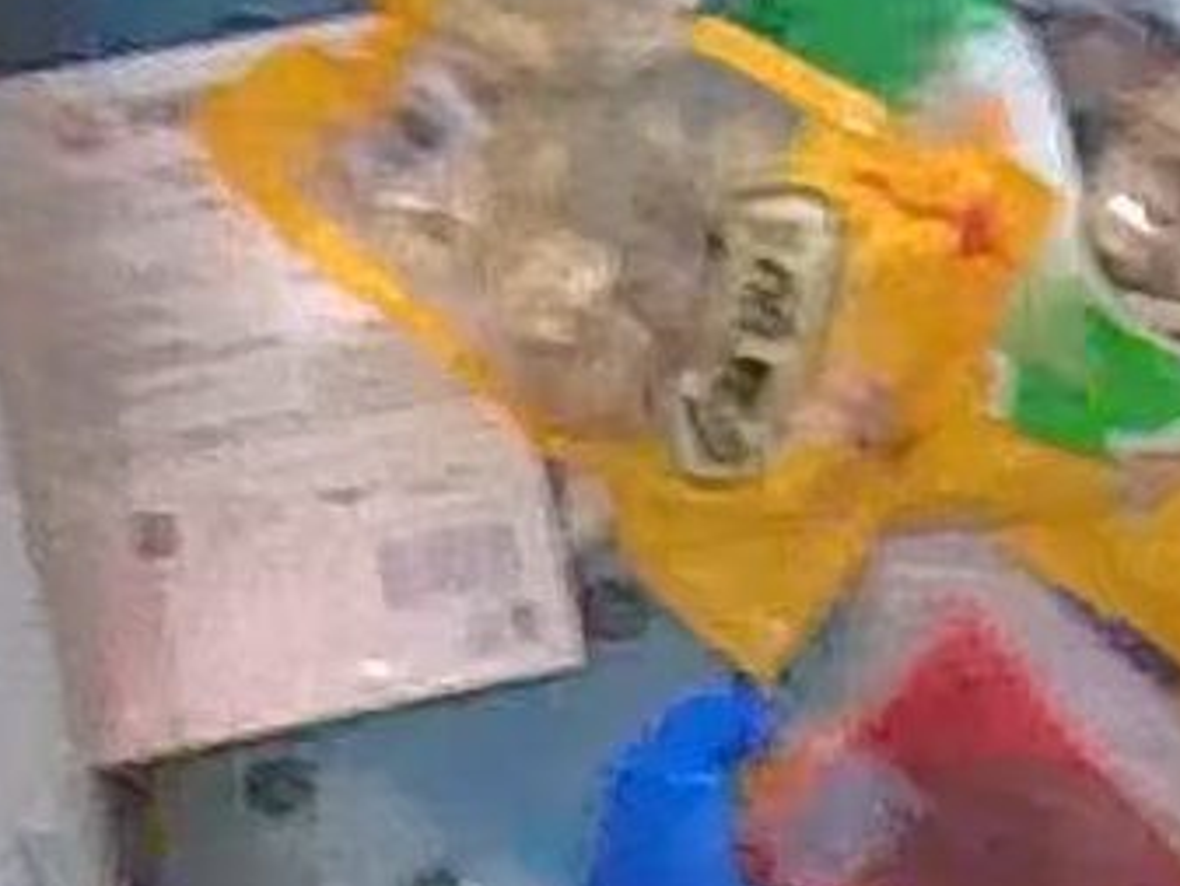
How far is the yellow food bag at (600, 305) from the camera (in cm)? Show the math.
Opposite edges: (268, 52), (836, 605)
Actual size ≈ 22.5 cm
Apparent size = √((836 - 268)² + (605 - 52)²) = 793 px
Focal length ≈ 2560 px
Depth = focal length · actual size / apparent size = 2560 · 22.5 / 793 = 72.6 cm
